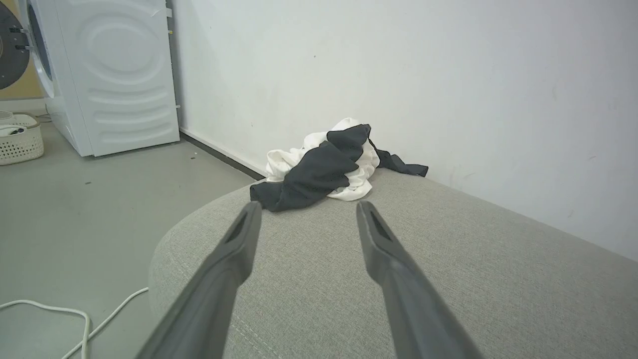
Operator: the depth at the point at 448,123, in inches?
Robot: 25 inches or so.
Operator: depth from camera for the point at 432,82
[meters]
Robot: About 0.63 meters from the camera.
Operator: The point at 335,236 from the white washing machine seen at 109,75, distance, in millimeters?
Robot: Straight line: 1430 millimeters.
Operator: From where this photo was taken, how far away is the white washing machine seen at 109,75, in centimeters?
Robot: It's 115 centimeters away.
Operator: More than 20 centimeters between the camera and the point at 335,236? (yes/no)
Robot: yes
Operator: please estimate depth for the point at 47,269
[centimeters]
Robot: 66 centimeters from the camera.
